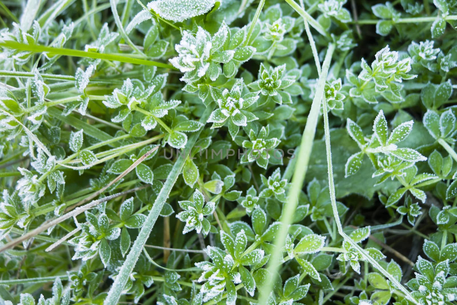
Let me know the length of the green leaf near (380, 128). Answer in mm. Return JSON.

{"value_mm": 12}

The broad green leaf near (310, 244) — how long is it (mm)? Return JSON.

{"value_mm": 11}

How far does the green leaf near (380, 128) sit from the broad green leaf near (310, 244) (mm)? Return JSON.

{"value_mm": 46}

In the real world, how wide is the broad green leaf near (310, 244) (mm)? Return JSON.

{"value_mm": 6}

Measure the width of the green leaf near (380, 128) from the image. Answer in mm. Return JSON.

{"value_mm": 5}

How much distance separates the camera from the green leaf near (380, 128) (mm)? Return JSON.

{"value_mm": 164}

